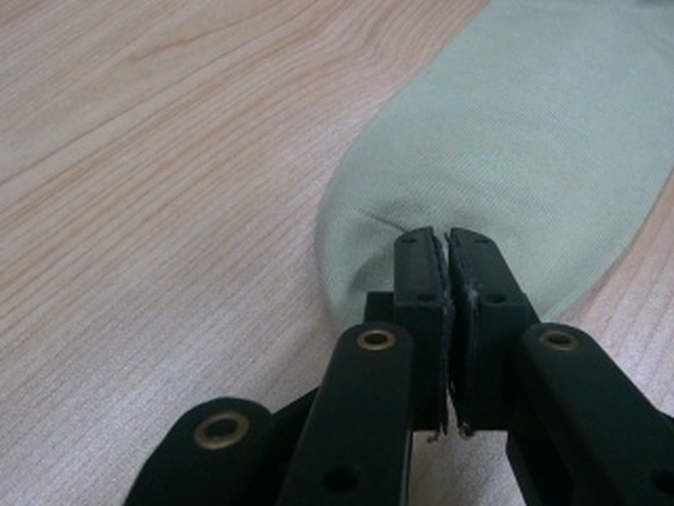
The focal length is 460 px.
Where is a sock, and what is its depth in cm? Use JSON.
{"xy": [521, 150], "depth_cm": 13.1}
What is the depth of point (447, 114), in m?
0.134
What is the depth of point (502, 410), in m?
0.076
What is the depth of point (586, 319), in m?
0.114
